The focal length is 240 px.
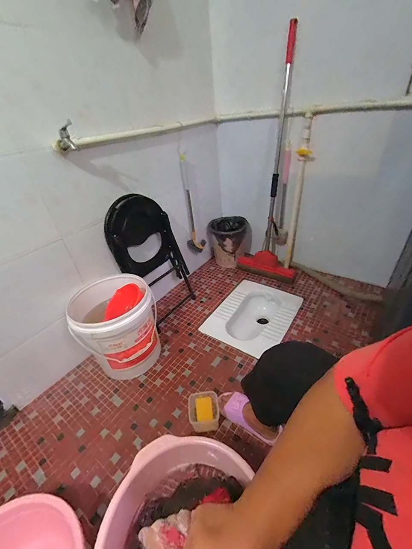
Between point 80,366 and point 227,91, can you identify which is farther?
point 227,91

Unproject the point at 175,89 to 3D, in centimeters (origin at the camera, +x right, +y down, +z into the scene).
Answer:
(-13.8, -82.7, 108.7)

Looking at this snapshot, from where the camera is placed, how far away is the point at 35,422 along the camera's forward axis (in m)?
0.92

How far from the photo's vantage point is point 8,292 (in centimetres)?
86.3

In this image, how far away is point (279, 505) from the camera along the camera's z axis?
0.921 feet

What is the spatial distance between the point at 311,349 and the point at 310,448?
0.26 metres

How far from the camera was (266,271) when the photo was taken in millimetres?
1473

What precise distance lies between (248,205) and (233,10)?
2.933 feet

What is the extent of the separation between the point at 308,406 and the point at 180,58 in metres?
1.28

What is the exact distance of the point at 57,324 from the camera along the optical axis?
102.5 centimetres

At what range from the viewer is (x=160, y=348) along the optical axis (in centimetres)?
114.1

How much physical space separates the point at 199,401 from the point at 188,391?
4.87 inches

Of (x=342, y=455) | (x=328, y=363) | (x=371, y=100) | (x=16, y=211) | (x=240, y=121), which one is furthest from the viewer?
(x=240, y=121)

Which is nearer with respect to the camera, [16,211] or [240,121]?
[16,211]

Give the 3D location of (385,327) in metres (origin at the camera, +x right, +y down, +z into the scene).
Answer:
(0.790, 0.234, 1.073)

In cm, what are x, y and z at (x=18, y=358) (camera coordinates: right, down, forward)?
(-72.5, 32.5, 94.2)

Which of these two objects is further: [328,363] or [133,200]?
[133,200]

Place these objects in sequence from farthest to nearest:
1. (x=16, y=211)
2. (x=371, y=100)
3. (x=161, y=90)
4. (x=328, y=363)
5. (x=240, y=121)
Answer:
(x=240, y=121), (x=161, y=90), (x=371, y=100), (x=16, y=211), (x=328, y=363)

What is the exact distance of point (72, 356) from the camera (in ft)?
3.61

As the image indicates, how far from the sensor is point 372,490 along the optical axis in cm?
20.8

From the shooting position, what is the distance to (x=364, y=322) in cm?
112.3

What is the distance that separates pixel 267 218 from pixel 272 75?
2.182 ft

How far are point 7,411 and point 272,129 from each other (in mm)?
1592
